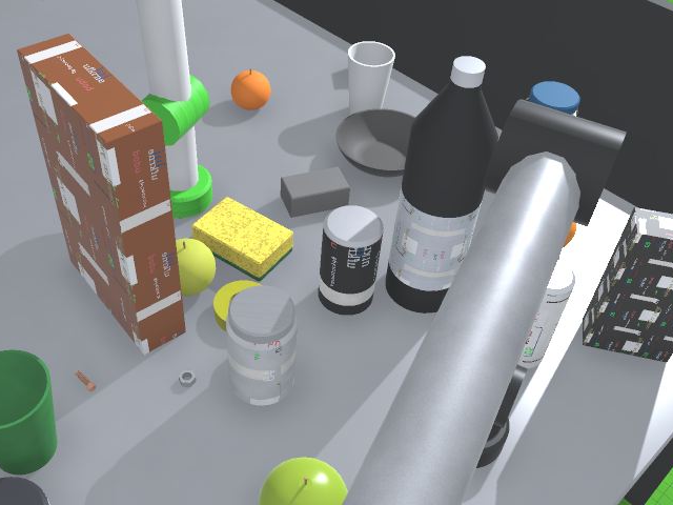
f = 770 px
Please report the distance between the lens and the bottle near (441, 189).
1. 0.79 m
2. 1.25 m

1.

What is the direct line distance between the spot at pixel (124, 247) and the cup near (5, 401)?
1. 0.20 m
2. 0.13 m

1.

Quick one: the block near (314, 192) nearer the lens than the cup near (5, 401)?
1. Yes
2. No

2.

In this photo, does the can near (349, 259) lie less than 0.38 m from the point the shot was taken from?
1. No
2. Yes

1.

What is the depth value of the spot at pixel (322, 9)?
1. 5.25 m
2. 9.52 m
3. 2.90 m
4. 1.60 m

4.

